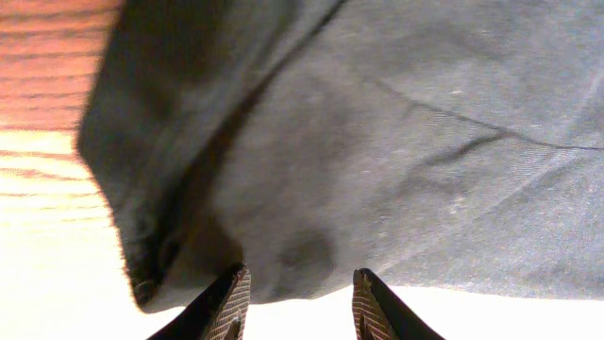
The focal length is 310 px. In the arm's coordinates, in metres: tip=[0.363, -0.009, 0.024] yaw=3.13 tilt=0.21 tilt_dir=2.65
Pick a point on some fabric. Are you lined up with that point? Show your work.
Fabric: at (324, 137)
Spot straight below the gripper: (288, 223)
Gap right in the image ≈ 0.013 m
Gap up in the image ≈ 0.034 m
Image right, in the arm's axes = (cos(yaw), sin(yaw)) = (cos(3.13), sin(3.13)) = (-1.000, 0.012)
Image up, in the arm's axes = (-sin(yaw), cos(yaw)) = (-0.012, -1.000)
Move = gap right × image right + gap up × image up = 0.013 × (-1.000, 0.012) + 0.034 × (-0.012, -1.000) = (-0.013, -0.034) m
Target = tip + move = (0.363, -0.009) + (-0.013, -0.034) = (0.350, -0.043) m
Distance to move = √((-0.013)² + (-0.034)²) = 0.036 m
Lined up (within 0.02 m)? 0.036 ≥ 0.02, so no
